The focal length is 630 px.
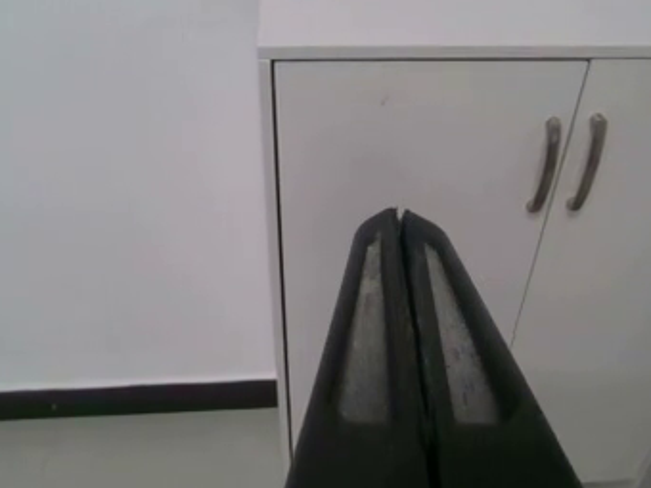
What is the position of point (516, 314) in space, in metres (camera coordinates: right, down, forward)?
(0.211, 0.078, 0.687)

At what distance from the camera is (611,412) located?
82.0 cm

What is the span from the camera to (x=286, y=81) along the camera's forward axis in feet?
1.60

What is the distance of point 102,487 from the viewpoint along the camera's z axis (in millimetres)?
1077

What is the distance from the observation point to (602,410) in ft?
2.67

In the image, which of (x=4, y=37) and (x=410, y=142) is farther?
(x=4, y=37)

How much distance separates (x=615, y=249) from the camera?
0.64 m

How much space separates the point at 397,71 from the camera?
494mm

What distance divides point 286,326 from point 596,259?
330 mm

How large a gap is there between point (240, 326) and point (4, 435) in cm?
48.6

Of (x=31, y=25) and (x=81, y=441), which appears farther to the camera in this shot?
(x=81, y=441)

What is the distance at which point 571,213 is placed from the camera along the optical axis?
1.977 feet

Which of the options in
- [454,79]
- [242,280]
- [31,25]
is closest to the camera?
[454,79]

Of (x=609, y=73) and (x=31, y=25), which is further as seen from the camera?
(x=31, y=25)

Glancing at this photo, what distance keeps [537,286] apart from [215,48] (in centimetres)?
47.3

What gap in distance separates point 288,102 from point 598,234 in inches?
13.55

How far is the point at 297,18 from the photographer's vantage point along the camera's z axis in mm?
518

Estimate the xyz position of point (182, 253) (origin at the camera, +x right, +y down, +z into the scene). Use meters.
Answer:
(-0.217, 0.015, 0.965)

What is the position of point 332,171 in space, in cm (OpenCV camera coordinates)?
(0.6, -6.2, 54.3)

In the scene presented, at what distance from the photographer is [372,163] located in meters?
0.54

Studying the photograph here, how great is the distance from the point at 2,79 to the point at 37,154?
4.10 inches

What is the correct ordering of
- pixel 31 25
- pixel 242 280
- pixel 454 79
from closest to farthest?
pixel 454 79
pixel 31 25
pixel 242 280

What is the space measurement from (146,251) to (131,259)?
0.093ft
